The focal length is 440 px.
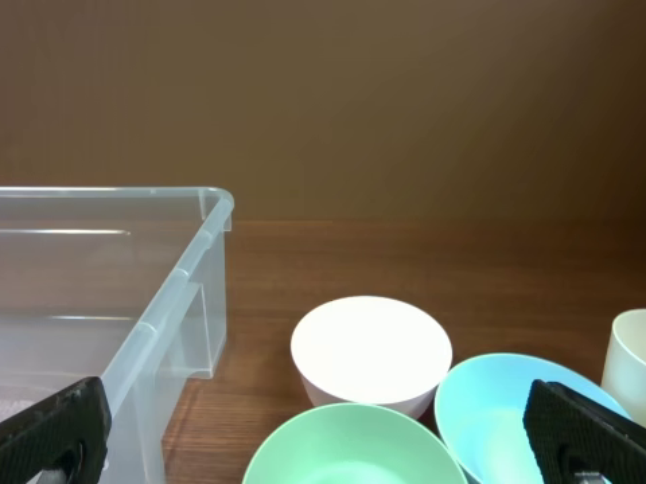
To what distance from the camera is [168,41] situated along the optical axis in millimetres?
538

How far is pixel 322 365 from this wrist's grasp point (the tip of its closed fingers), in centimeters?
27.4

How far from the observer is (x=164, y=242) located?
1.285ft

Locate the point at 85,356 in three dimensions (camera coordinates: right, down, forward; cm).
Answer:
(-20.7, 10.1, 38.2)

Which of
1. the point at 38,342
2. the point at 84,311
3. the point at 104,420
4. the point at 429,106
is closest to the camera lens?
the point at 104,420

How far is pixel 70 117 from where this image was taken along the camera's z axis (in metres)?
0.58

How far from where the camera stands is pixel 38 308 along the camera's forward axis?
1.409ft

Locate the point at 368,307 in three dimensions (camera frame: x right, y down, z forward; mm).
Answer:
(39, 56, 377)

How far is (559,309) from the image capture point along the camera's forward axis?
17.41 inches

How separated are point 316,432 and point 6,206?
13.06 inches

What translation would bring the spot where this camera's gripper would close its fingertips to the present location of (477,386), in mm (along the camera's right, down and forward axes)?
(109, 69, 215)

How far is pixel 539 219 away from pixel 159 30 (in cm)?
57.5

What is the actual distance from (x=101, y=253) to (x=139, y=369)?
243mm

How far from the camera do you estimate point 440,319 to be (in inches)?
16.96

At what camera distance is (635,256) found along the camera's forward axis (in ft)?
1.76

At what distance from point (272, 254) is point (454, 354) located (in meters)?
0.26

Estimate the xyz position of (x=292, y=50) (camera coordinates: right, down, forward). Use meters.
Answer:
(-0.037, -0.238, 0.540)

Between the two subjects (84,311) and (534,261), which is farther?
(534,261)

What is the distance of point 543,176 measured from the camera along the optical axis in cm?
60.6

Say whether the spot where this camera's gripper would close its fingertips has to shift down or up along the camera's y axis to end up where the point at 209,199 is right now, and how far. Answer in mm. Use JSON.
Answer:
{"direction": "up", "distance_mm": 70}

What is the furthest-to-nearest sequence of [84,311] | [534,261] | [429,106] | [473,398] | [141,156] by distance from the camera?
[141,156], [429,106], [534,261], [84,311], [473,398]

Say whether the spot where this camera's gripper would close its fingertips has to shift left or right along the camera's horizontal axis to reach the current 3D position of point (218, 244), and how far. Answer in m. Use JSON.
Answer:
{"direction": "left", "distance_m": 0.084}

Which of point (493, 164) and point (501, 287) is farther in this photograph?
point (493, 164)

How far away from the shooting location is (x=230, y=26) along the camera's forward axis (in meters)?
0.53

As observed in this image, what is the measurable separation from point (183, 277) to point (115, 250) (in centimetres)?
17.9

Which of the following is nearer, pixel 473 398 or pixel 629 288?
pixel 473 398

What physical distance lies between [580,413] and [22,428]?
94 mm
